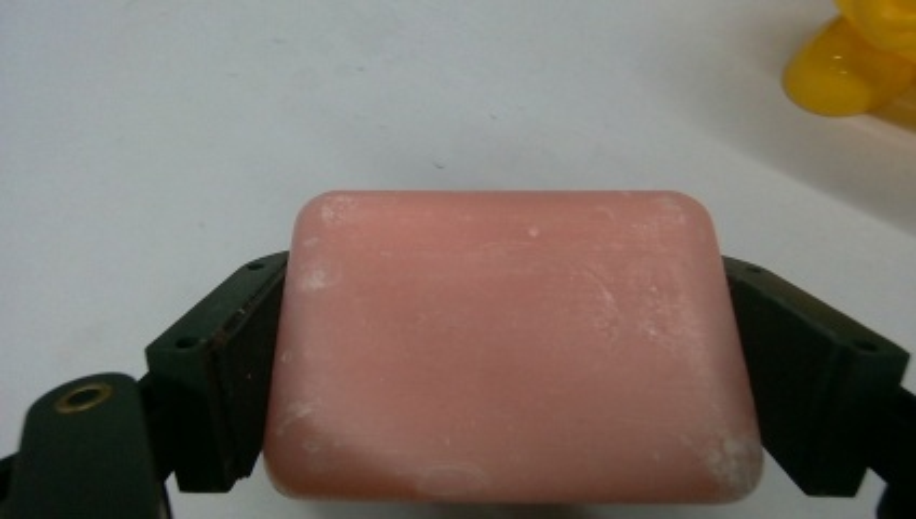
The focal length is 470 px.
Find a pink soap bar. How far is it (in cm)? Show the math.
Location: (510, 362)
Edges: (277, 347), (739, 347)
Size in the image = 739 − 277 = 462 px
Actual size ≈ 7.3 cm
Distance = focal length × actual size / size in the image = 470 × 7.3 / 462 = 7.4 cm
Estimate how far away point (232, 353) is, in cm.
6.7
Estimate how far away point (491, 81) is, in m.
0.167
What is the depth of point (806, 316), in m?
0.069
